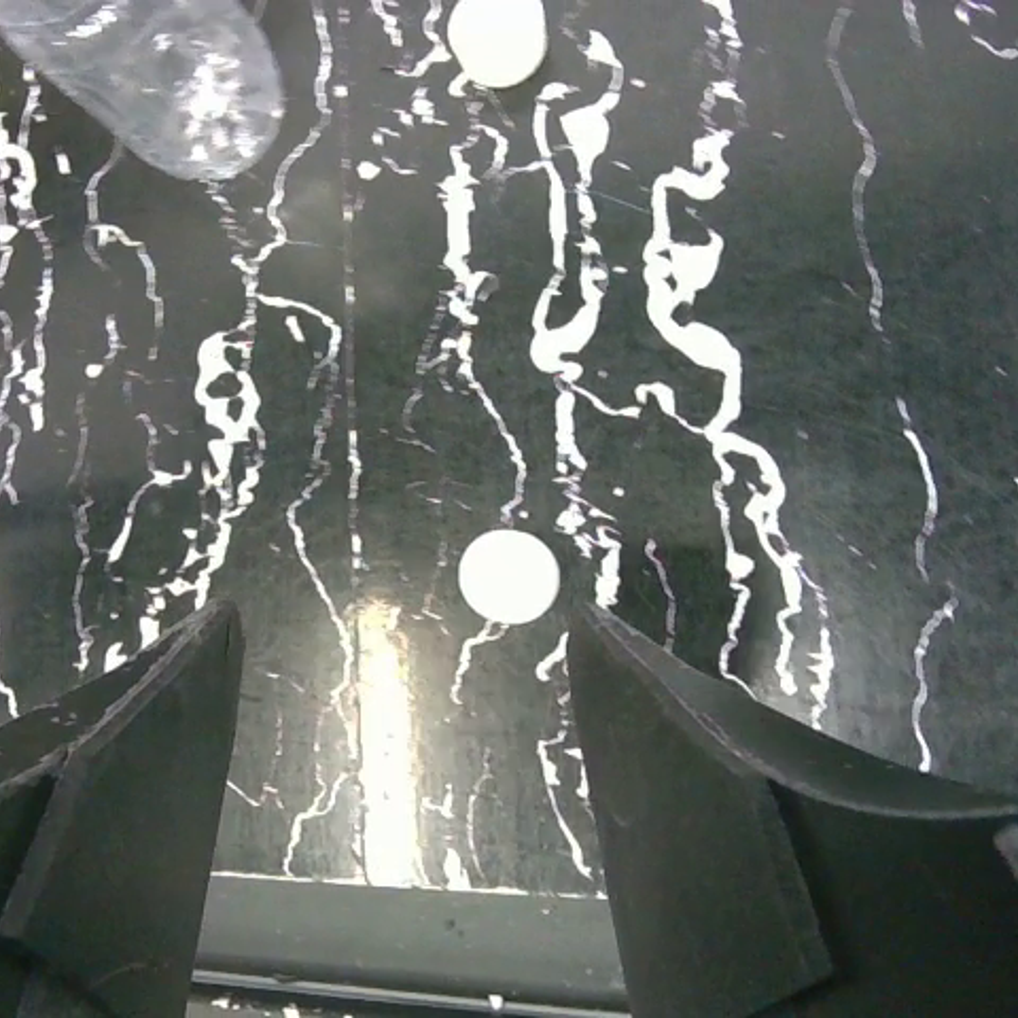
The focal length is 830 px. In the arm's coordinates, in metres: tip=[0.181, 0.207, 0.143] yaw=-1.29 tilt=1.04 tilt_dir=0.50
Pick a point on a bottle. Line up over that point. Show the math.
Bottle: pixel (179, 75)
Where the gripper would land: (544, 624)
Offset right in the picture ≈ -0.100 m
Offset up in the picture ≈ 0.179 m
Picture right, in the arm's axes = (cos(yaw), sin(yaw)) = (cos(-1.29), sin(-1.29)) = (0.277, -0.961)
Picture up, in the arm's axes = (-sin(yaw), cos(yaw)) = (0.961, 0.277)
Move = offset right × picture right + offset up × picture up = -0.100 × (0.277, -0.961) + 0.179 × (0.961, 0.277) = (0.144, 0.146) m
Goal = tip + move = (0.181, 0.207) + (0.144, 0.146) = (0.325, 0.353) m
Distance to move = √(0.144² + 0.146²) = 0.205 m
Lined up already (within 0.02 m)? 0.205 ≥ 0.02, so no
